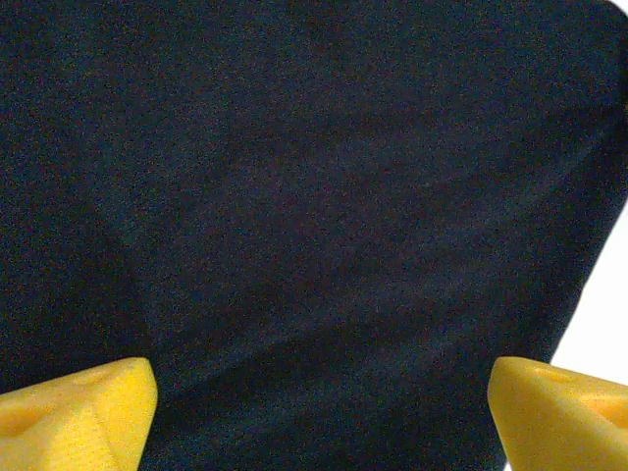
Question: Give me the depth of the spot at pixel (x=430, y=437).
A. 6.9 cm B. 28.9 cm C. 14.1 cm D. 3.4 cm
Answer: C.

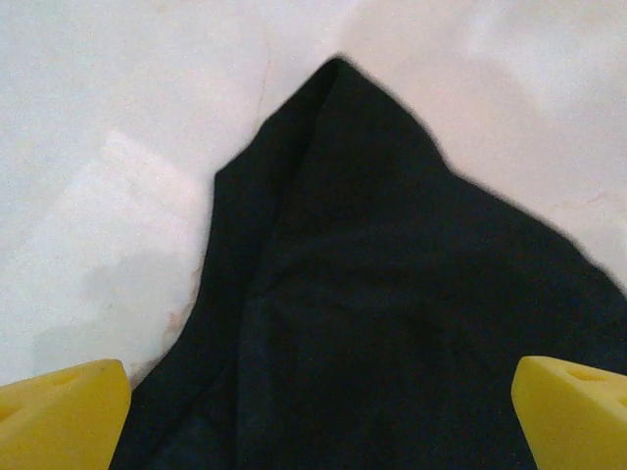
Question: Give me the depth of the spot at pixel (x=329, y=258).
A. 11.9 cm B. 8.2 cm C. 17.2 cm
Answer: C.

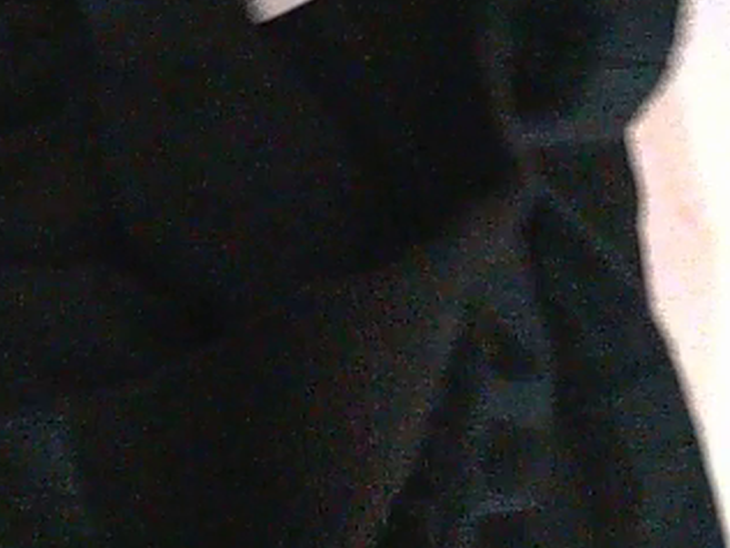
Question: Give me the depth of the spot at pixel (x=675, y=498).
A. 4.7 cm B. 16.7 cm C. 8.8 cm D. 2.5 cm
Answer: B.

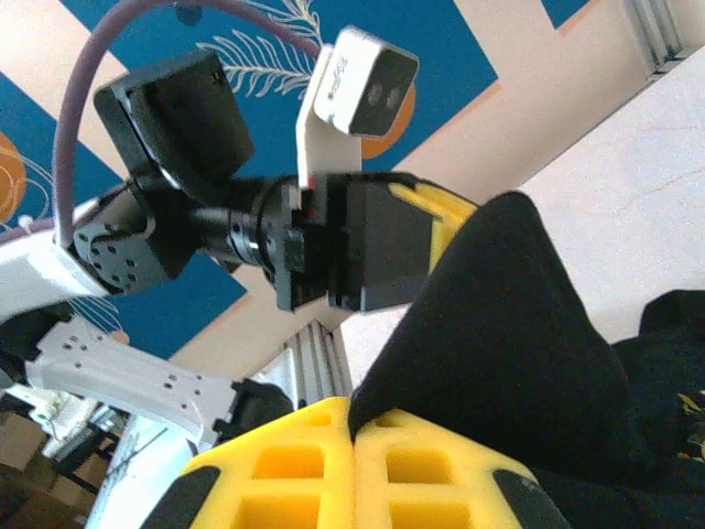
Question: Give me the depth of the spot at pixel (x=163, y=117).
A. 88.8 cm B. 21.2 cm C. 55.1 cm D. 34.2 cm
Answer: B.

